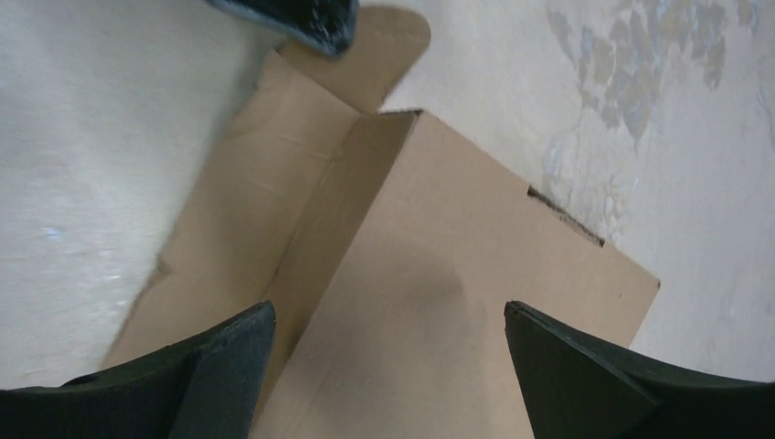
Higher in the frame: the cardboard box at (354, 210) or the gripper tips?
the cardboard box at (354, 210)

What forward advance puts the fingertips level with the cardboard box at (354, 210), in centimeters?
approx. 2.9 centimeters

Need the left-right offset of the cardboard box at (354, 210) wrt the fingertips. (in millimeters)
14 millimeters to the left

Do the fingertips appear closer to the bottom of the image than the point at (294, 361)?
no

